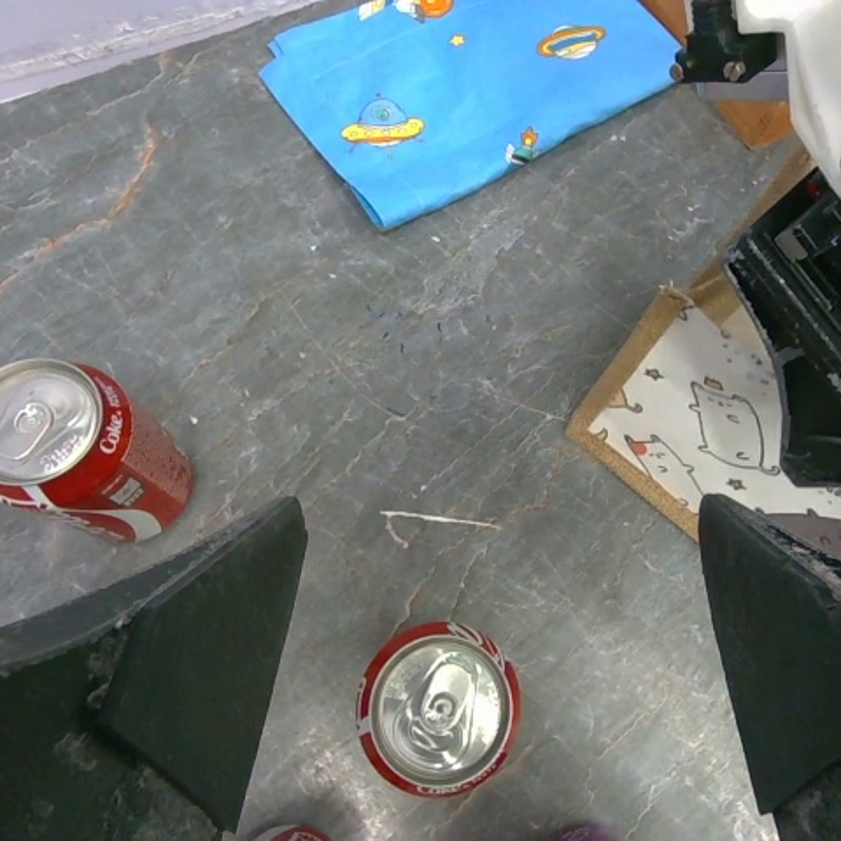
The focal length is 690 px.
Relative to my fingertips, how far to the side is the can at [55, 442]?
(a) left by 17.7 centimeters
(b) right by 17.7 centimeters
a
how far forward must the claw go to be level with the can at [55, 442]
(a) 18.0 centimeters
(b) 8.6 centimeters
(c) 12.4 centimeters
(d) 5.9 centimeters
b
